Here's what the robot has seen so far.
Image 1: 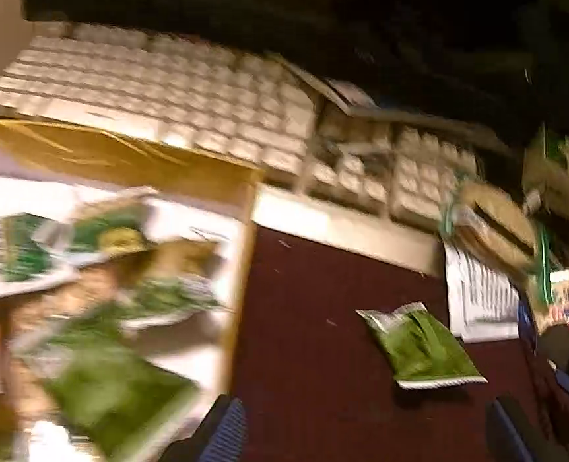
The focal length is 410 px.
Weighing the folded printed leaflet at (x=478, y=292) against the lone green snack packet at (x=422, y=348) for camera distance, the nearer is the lone green snack packet.
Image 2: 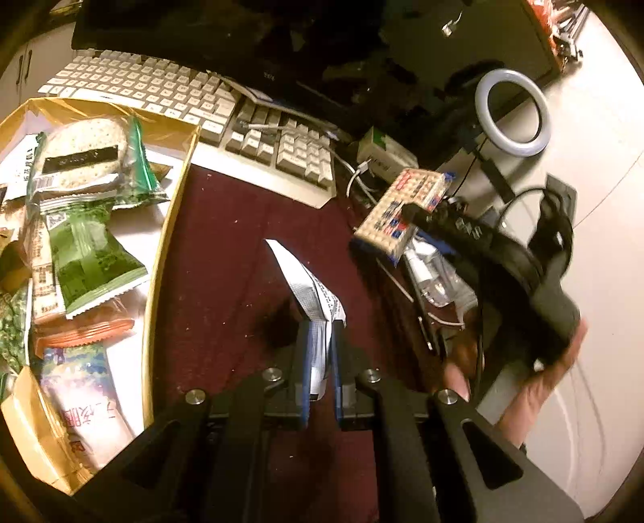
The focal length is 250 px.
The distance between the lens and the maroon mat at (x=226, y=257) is 17.4cm.
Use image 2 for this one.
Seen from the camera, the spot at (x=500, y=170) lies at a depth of 32.3cm.
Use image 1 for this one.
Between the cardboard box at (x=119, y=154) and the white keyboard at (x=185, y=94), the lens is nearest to the cardboard box.
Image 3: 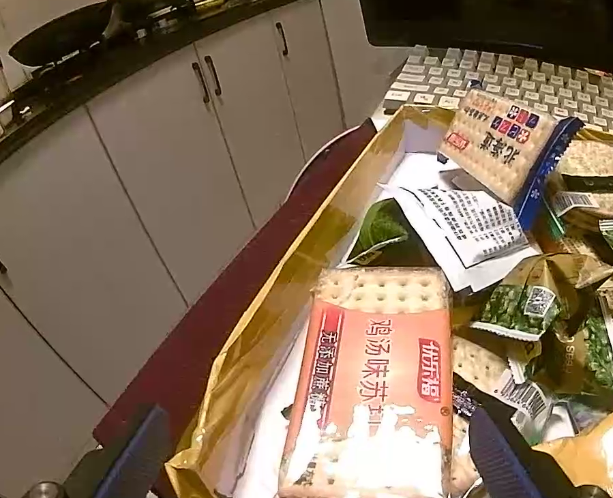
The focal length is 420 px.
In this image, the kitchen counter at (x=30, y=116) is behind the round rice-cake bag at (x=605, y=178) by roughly 49.2cm.
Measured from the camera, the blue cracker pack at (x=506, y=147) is 21.3cm away.
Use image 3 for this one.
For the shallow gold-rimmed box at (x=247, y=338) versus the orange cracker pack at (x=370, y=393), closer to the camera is the orange cracker pack.
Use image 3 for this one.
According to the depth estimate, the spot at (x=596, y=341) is 13.9cm from the camera.
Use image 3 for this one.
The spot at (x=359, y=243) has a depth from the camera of 22.5cm.
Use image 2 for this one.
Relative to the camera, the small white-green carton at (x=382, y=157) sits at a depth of 33.2cm.
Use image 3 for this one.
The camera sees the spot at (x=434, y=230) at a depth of 18.2cm.
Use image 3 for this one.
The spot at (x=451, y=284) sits 16.9cm from the camera.
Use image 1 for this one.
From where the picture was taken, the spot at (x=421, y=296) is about 24.6cm away.
